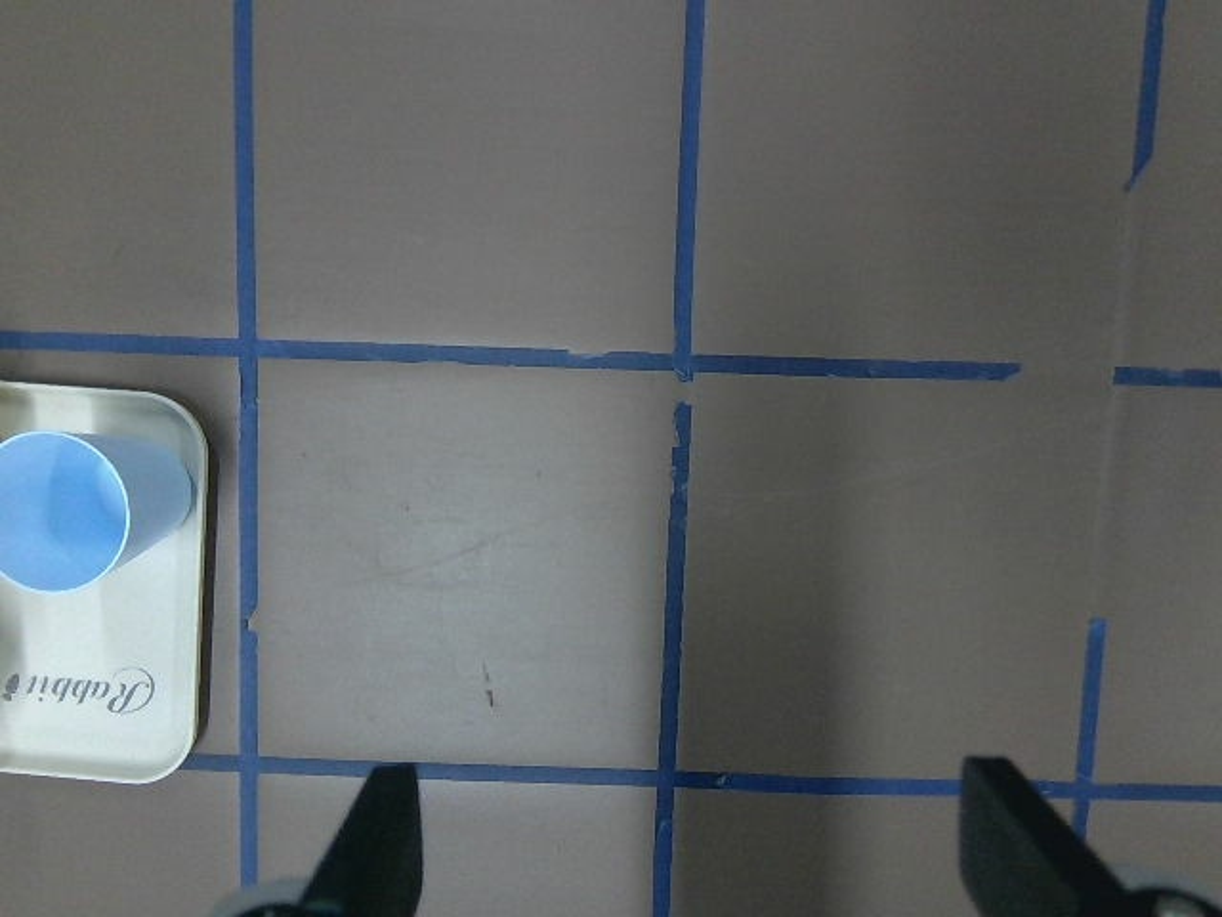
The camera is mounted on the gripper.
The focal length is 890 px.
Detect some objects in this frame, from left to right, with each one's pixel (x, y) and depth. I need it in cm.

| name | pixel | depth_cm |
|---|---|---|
| blue plastic cup | [75, 509] | 47.3 |
| white rectangular tray | [100, 681] | 50.4 |

